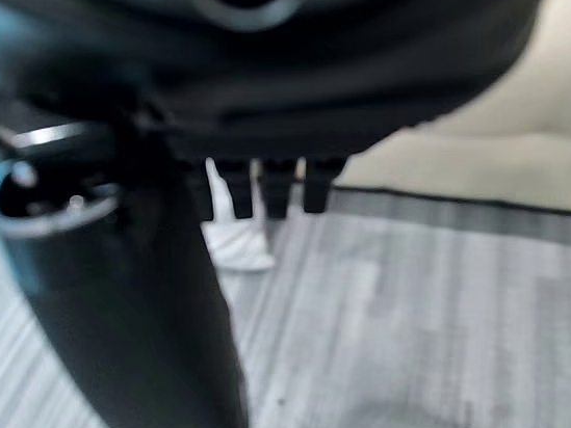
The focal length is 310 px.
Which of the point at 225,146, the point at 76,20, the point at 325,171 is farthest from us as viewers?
the point at 325,171

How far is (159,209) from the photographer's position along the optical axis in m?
0.05

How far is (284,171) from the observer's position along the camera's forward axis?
0.392 ft

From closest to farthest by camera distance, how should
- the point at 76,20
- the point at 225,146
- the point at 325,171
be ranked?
1. the point at 76,20
2. the point at 225,146
3. the point at 325,171

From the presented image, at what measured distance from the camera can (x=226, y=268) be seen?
2.644ft

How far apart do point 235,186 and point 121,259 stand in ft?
0.24

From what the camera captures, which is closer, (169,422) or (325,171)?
(169,422)

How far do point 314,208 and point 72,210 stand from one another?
0.10 m

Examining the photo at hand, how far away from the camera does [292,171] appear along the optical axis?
0.12 metres

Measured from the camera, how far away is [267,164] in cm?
11.7

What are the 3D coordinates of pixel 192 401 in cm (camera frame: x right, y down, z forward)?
(-1.8, 3.6, 6.0)

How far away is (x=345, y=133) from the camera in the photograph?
0.203 feet

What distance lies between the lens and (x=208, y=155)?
0.221 feet

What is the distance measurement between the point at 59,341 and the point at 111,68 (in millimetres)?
45

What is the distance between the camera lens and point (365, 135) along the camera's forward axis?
63 mm

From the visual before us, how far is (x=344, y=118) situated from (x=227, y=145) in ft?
0.08

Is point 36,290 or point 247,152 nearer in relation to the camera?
point 36,290

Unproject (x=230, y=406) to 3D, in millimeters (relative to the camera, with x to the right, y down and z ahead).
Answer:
(-12, 42, 67)

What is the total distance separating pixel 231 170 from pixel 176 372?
0.07m

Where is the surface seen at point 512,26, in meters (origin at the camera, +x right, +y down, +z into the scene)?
(0.039, -0.033, 0.056)

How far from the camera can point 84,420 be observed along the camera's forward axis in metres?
0.71

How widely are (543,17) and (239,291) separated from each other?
28.15 inches
